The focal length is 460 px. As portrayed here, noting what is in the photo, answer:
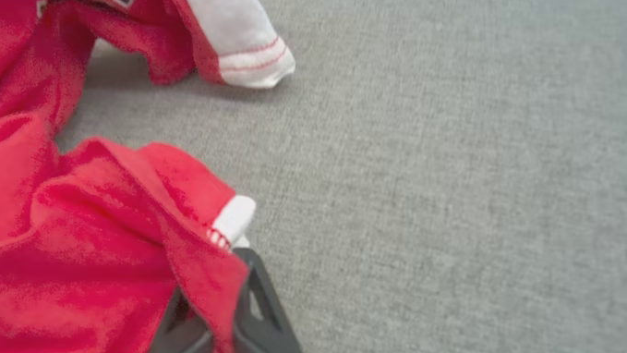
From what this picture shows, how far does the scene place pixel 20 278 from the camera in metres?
0.092

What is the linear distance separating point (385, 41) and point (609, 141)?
0.087m

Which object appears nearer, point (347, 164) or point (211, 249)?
point (211, 249)

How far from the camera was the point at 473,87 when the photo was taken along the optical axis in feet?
0.614

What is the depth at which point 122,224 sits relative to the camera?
0.102 metres

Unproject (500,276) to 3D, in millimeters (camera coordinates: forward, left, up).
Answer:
(133, -49, -27)

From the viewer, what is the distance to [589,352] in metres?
0.121

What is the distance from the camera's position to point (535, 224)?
146 mm

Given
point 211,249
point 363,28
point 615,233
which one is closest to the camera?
point 211,249

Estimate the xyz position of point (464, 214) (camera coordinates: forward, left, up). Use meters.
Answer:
(0.147, -0.043, -0.012)

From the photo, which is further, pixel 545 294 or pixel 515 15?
pixel 515 15

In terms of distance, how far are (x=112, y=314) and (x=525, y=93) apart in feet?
0.527

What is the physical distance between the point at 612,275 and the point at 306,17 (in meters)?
0.154

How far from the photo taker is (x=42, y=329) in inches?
3.50

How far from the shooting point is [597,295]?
13.2cm

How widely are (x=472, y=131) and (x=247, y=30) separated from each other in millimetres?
83

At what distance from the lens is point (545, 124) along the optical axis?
17.5cm

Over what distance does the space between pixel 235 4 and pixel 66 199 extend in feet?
0.285

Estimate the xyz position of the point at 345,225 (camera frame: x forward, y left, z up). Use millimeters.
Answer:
(142, -9, -15)

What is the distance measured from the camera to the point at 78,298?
3.76 inches

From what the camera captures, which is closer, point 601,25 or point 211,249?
point 211,249

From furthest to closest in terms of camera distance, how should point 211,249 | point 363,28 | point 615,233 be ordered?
point 363,28 → point 615,233 → point 211,249

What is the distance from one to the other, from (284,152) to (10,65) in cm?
9.6
